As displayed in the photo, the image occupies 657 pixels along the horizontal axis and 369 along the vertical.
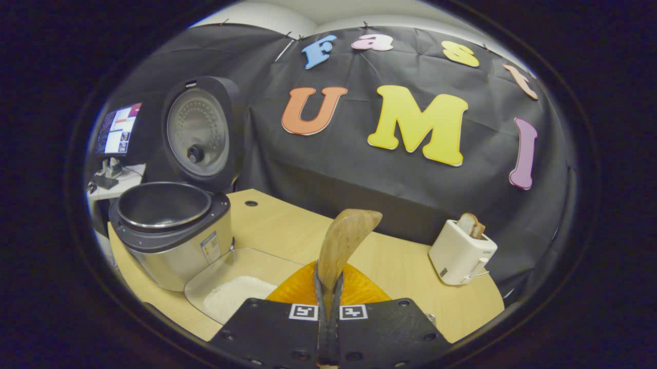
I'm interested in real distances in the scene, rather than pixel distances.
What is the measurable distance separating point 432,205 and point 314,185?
491 mm

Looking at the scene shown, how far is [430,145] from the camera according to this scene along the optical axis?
482 mm

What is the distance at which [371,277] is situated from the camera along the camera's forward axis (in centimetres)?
35.5

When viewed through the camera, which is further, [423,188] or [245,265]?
[423,188]

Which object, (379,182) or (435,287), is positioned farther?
(379,182)

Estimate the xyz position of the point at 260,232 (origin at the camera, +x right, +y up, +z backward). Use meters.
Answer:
(-0.220, -0.157, -0.465)

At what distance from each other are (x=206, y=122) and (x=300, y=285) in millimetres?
342

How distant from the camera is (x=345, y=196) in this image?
0.661 m

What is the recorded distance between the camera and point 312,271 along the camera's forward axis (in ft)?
0.380

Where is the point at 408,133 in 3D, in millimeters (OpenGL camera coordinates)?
(282, 227, -517)

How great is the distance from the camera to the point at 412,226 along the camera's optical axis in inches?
22.21

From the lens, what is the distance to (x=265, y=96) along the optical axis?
30.87 inches

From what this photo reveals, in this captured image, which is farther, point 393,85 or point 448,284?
point 393,85

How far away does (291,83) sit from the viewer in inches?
28.98

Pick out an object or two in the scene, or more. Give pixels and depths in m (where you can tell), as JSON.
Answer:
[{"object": "white toaster", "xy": [459, 251], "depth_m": 0.305}, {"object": "wooden spoon", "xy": [343, 241], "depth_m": 0.106}, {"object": "cooker", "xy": [172, 236]}]

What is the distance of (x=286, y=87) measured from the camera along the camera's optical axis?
0.746m

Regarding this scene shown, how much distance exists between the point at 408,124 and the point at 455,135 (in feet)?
0.602

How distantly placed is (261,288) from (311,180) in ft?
1.805
